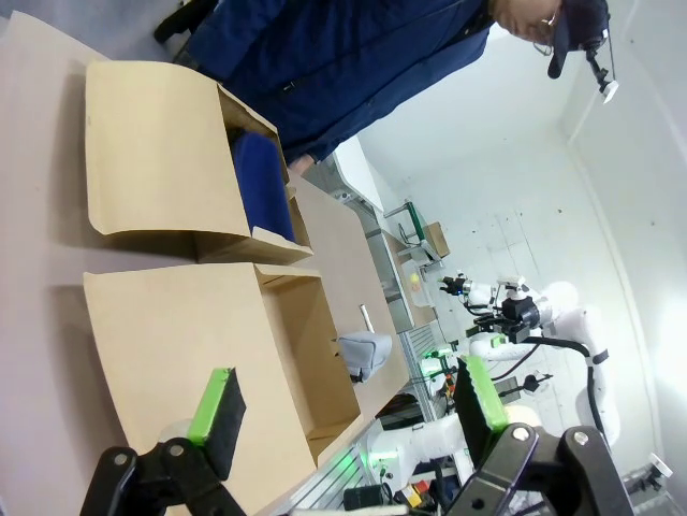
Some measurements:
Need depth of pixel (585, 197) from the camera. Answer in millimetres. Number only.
3240

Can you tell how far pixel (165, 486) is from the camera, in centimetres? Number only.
8.2

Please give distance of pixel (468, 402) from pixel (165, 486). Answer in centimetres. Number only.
9.6

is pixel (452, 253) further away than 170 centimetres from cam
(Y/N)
Y.

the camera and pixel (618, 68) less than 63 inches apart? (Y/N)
N.

